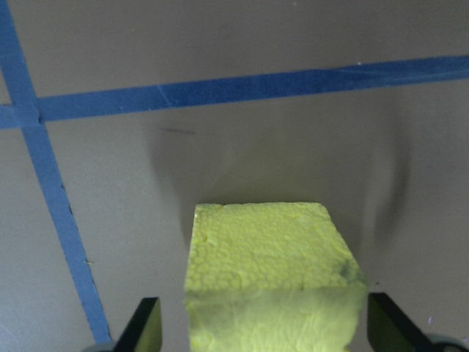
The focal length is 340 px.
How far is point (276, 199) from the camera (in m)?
0.159
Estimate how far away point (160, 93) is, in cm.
13.7
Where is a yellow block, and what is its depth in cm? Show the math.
Pixel: (275, 282)
Endpoints: (186, 277), (363, 277)
Size in pixels = 363 − 186 = 177 px
Physical size ≈ 5.8 cm
Depth = focal length × physical size ÷ size in pixels = 340 × 5.8 ÷ 177 = 11.1 cm
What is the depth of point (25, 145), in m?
0.143
